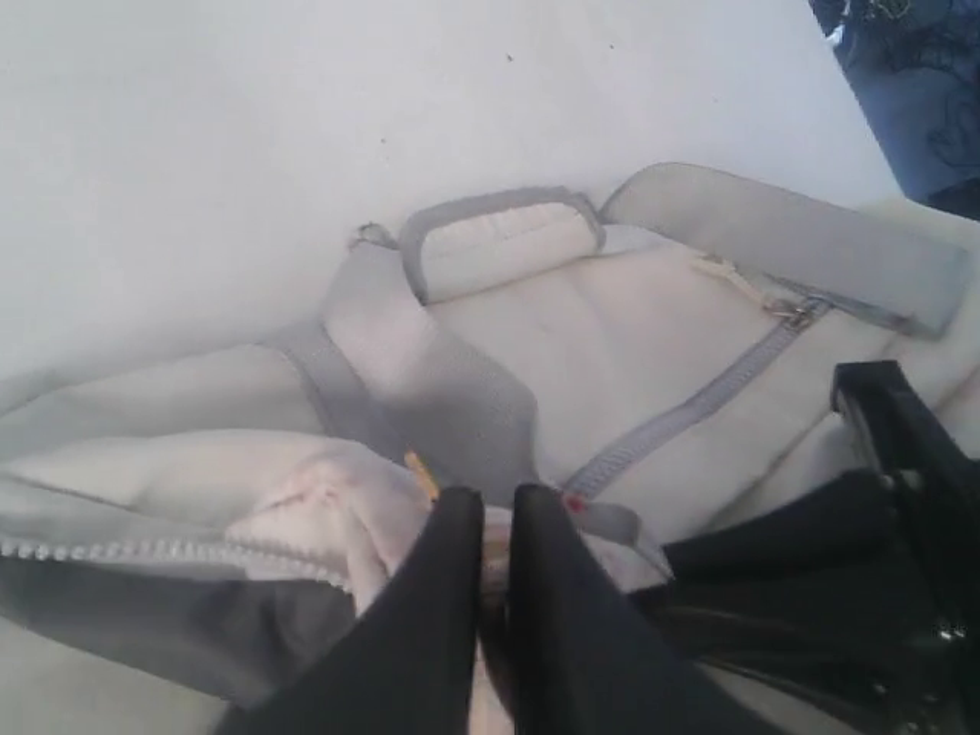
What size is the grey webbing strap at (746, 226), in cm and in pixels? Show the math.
True size ≈ 14.4 cm
Edge pixels: (624, 184), (960, 300)
Size in pixels = √((960 - 624)² + (300 - 184)²) = 355 px
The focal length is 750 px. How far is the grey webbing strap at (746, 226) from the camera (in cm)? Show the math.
Depth = focal length · true size / size in pixels = 750 · 14.4 / 355 = 30.4 cm
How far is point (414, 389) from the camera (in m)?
0.238
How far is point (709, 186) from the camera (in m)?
0.344
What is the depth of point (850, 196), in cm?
49.1
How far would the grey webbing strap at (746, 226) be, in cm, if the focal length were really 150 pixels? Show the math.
Depth = focal length · true size / size in pixels = 150 · 14.4 / 355 = 6.1 cm
